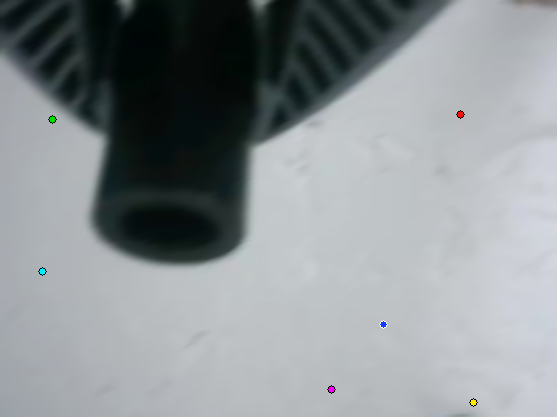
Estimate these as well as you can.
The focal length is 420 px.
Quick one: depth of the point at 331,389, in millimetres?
246
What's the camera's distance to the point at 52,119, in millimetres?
253
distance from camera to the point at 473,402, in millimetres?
243
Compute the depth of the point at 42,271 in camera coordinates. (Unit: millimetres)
253
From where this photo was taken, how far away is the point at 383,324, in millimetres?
247
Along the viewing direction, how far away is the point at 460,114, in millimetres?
247
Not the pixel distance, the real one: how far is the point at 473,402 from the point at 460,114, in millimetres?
169
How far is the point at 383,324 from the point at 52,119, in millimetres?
228
